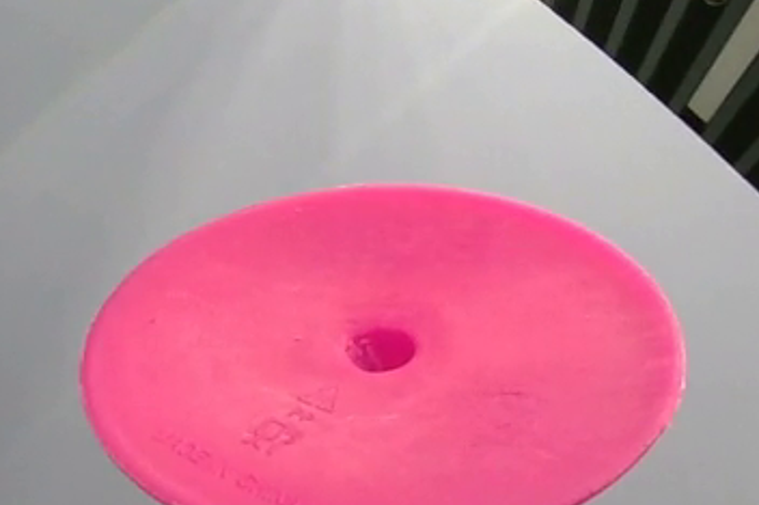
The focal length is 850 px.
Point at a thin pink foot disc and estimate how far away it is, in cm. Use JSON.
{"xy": [354, 372], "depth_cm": 10.5}
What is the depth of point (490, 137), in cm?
74.1
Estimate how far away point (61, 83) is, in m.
0.782
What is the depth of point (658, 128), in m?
0.728
